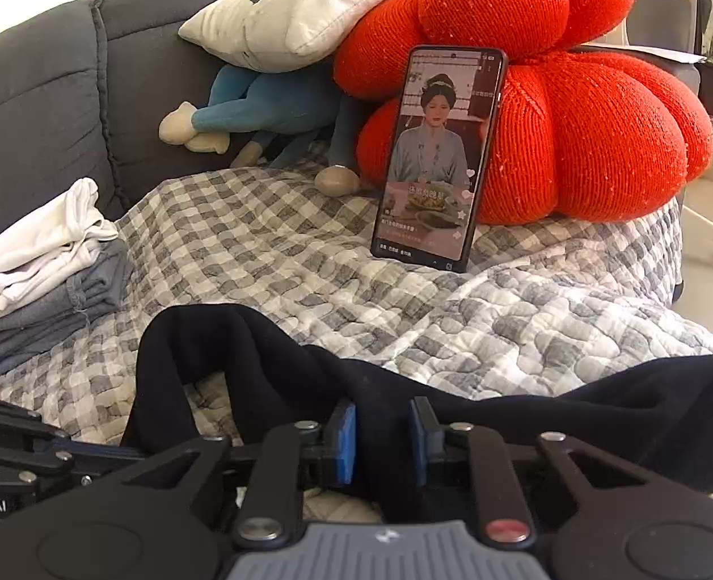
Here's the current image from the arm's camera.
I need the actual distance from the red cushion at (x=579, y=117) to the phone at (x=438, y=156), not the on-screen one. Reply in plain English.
The distance of the red cushion at (x=579, y=117) from the phone at (x=438, y=156) is about 0.106 meters.
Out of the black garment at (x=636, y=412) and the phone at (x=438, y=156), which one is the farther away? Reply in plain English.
Of the two, the black garment at (x=636, y=412) and the phone at (x=438, y=156), the farther is the phone.
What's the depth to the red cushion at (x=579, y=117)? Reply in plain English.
The range from the camera to the red cushion at (x=579, y=117) is 0.245 meters.
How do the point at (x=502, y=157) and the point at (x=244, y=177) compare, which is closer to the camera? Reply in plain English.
For the point at (x=502, y=157) versus the point at (x=244, y=177), closer to the camera is the point at (x=502, y=157).
